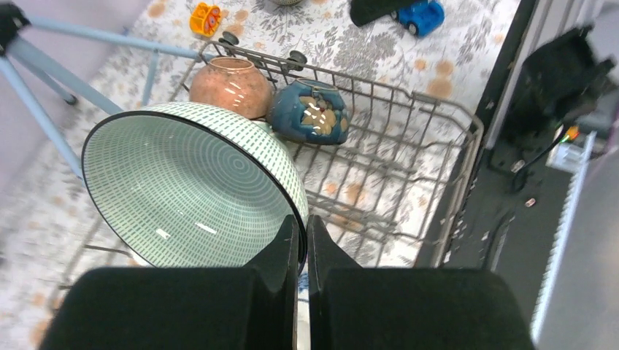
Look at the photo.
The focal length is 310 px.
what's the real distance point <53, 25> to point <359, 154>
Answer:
They're about 42.2 cm apart.
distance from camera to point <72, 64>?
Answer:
The camera is 60.5 cm from point <72, 64>.
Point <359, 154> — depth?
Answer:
Its depth is about 49.5 cm.
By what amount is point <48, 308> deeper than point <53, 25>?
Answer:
13.9 cm farther.
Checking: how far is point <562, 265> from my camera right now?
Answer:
The depth is 40.4 cm.
